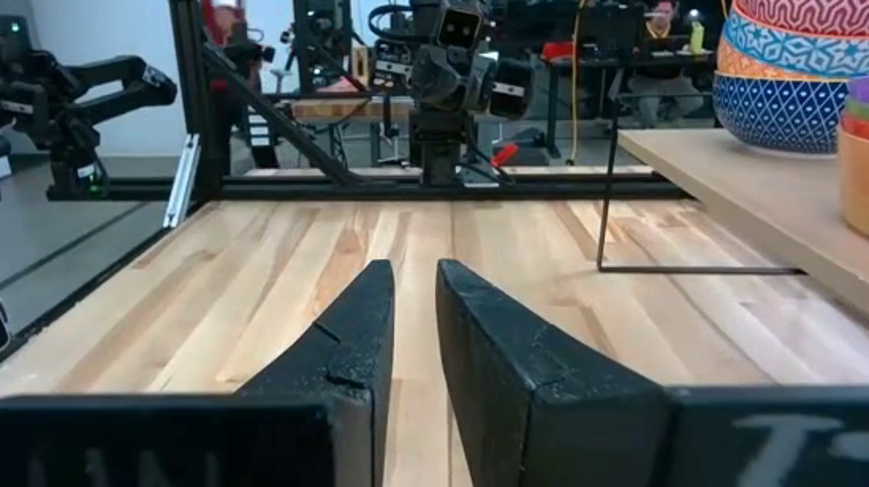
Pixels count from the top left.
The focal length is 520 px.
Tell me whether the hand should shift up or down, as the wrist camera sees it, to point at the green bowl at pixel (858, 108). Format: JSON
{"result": "up"}
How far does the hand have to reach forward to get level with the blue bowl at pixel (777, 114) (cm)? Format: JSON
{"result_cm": 25.1}
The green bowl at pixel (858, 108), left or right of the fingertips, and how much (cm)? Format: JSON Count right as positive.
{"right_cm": 20.1}
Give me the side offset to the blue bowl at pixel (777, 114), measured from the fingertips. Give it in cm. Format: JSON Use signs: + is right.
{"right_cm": 26.1}
